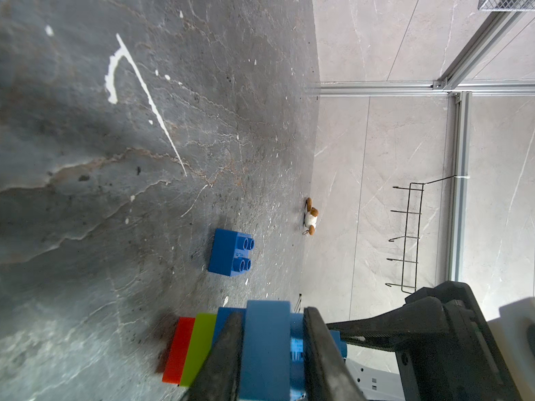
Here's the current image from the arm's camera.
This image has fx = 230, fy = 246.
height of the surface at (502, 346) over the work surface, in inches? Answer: 7.4 inches
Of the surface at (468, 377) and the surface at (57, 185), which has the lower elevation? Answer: the surface at (57, 185)
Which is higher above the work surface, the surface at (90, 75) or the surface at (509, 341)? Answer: the surface at (509, 341)
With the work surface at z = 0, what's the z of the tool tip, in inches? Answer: 2.7 inches
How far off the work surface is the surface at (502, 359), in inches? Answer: 7.4 inches
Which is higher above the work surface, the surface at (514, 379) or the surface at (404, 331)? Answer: the surface at (514, 379)
